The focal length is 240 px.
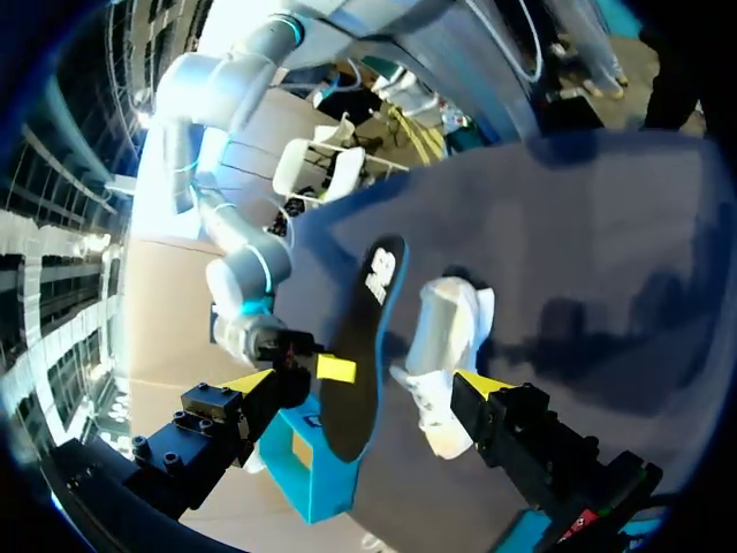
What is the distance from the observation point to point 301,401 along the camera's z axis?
314 mm

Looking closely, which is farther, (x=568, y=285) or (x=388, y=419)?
(x=388, y=419)

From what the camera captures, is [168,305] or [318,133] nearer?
[168,305]

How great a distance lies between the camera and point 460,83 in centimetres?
46.7

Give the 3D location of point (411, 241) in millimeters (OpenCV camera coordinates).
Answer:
(95, -86, 501)

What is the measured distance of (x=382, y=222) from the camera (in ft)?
1.898

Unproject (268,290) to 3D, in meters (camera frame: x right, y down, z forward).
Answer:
(-0.185, 0.017, 0.439)

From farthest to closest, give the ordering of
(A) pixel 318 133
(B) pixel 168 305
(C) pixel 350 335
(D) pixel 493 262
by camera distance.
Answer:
(A) pixel 318 133 > (B) pixel 168 305 > (D) pixel 493 262 > (C) pixel 350 335

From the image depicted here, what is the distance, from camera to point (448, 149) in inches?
37.51

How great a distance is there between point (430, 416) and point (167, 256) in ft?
7.548

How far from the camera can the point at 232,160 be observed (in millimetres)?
1700

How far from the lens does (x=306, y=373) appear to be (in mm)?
320

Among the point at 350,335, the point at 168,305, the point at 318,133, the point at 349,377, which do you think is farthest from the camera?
the point at 318,133

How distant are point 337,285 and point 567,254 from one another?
0.558 m

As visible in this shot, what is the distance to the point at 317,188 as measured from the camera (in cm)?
217.6

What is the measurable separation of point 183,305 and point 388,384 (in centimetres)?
218.0

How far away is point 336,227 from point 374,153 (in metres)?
1.590

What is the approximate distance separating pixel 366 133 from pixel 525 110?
1.990 meters

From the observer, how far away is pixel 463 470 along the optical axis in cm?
30.5

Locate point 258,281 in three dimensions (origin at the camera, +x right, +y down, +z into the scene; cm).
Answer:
(-19.5, -0.1, 41.1)

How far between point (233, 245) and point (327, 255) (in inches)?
13.46

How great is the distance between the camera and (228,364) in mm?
2174
